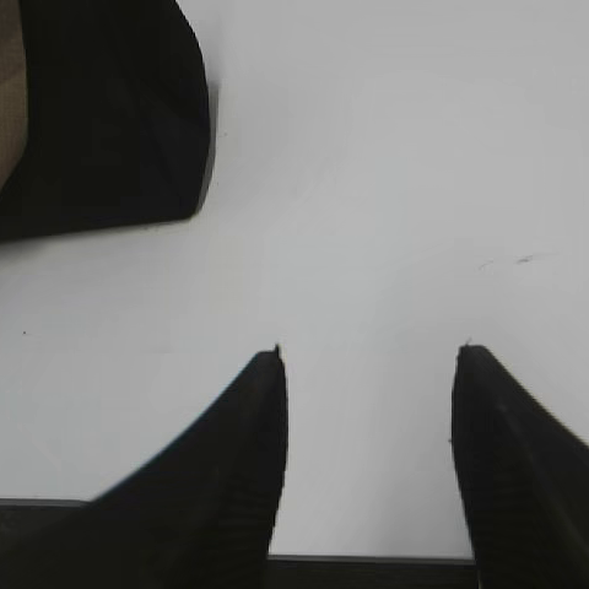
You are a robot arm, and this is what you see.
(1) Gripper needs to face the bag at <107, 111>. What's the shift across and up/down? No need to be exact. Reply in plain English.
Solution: Just 0.15 meters left and 0.01 meters up.
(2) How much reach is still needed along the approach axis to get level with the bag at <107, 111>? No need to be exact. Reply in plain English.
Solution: About 0.26 meters, forward only.
